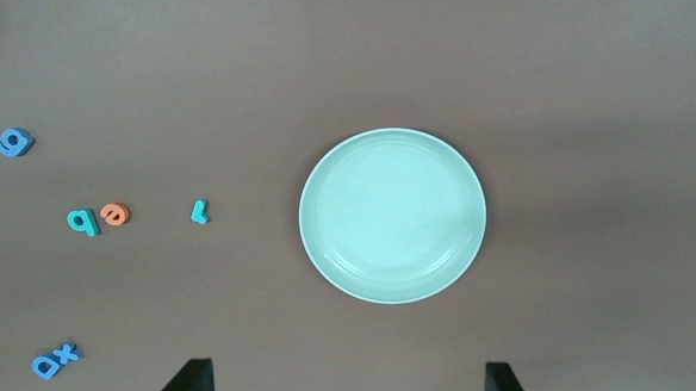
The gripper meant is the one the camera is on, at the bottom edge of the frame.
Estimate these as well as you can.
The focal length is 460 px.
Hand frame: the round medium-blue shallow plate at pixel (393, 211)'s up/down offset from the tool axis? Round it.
1 centimeter up
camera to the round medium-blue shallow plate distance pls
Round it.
51 centimeters
